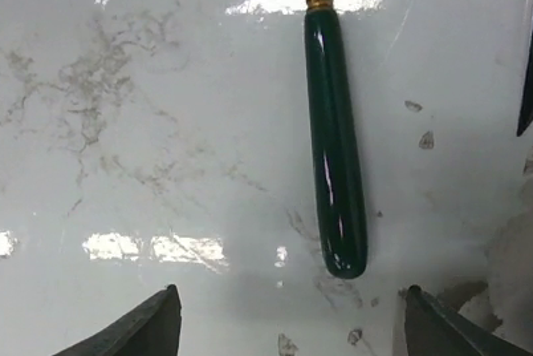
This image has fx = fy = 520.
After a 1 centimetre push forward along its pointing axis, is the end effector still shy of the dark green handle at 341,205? yes
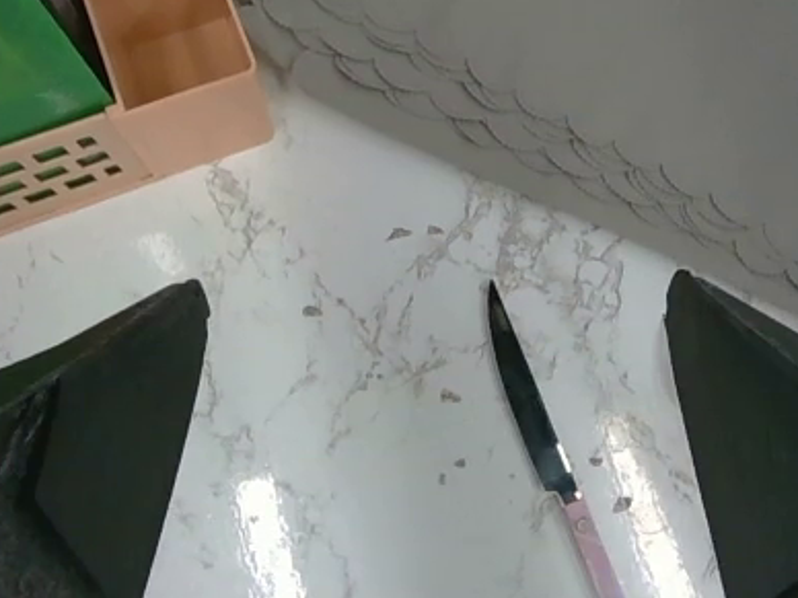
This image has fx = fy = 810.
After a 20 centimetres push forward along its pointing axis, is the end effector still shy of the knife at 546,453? no
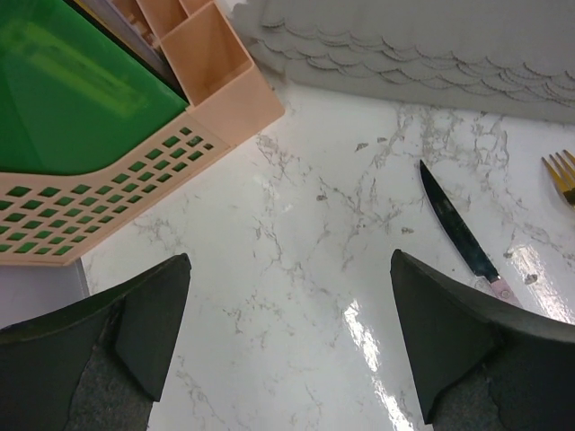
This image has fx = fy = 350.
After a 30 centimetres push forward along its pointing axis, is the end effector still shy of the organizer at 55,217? no
